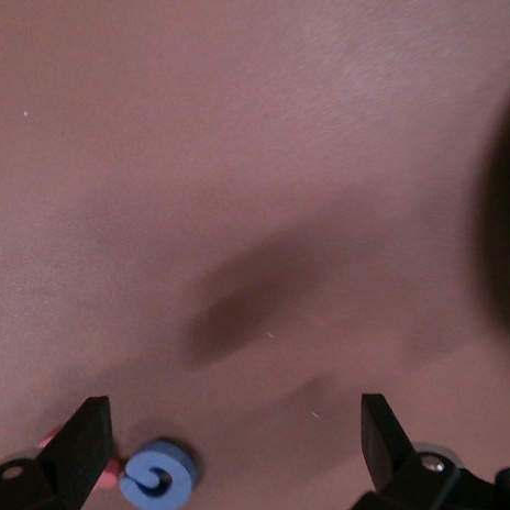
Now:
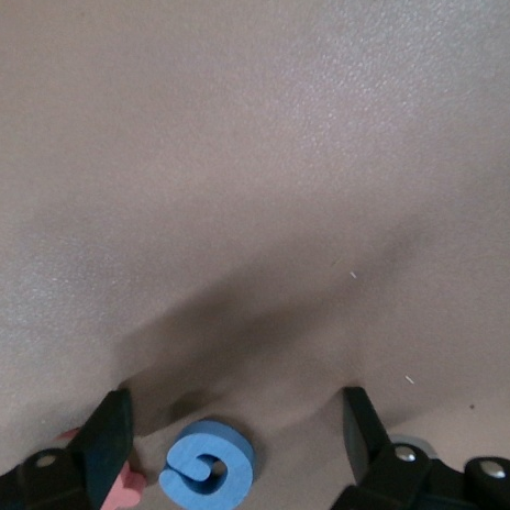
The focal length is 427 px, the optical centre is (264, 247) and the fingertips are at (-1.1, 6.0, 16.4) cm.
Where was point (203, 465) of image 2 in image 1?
[154, 476]
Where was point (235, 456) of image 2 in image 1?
[179, 470]
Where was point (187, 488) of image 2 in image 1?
[141, 492]
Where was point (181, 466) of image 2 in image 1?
[137, 476]
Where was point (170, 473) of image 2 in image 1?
[128, 481]
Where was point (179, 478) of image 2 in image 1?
[135, 485]
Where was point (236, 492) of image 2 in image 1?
[179, 497]
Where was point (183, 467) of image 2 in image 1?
[138, 477]
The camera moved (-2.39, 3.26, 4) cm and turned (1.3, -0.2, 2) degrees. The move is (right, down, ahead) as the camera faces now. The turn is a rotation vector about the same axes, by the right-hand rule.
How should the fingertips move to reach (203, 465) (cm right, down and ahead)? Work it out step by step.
In image 1: (154, 476)
Lens distortion: small
With the camera's turn undone = (154, 476) rotated by (-1.3, 0.2, -2) degrees = (163, 492)
Shift in x = 163 − 203 = -40 px
Pixels from centre = 163 − 264 = -101 px
Depth = (focal length × move right − pixels from centre × move ahead) / shift = (427 × (-2.39) − (-101) × 4) / (-40) = (-1020.53 − (-404)) / (-40) = -616.53 / (-40) = 15.4 cm
Right of the camera = (x − centre x) × depth / focal length = (203 − 264) × 15.4 / 427 = -2.2 cm
Down from the camera = (y − centre y) × depth / focal length = (465 − 247) × 15.4 / 427 = 7.9 cm
From the fingertips = (right, down, depth) − fingertips = (-2.2, 7.9, 15.4) − (-1.1, 6.0, 16.4) = (-1.1, 1.9, -1.0) cm
If I closed now, would that point be between the fingertips? no
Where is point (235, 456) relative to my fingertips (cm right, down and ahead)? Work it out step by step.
In image 1: (179, 470)
Lens distortion: small
With the camera's turn undone = (179, 470) rotated by (-1.3, 0.2, -2) degrees = (188, 485)
Shift in x = 188 − 235 = -47 px
Pixels from centre = 188 − 264 = -76 px
Depth = (focal length × move right − pixels from centre × move ahead) / shift = (427 × (-2.39) − (-76) × 4) / (-47) = (-1020.53 − (-304)) / (-47) = -716.53 / (-47) = 15.2 cm
Right of the camera = (x − centre x) × depth / focal length = (235 − 264) × 15.2 / 427 = -1.0 cm
Down from the camera = (y − centre y) × depth / focal length = (456 − 247) × 15.2 / 427 = 7.4 cm
From the fingertips = (right, down, depth) − fingertips = (-1.0, 7.4, 15.2) − (-1.1, 6.0, 16.4) = (0.1, 1.4, -1.2) cm
If I closed now, would that point be between the fingertips? maybe
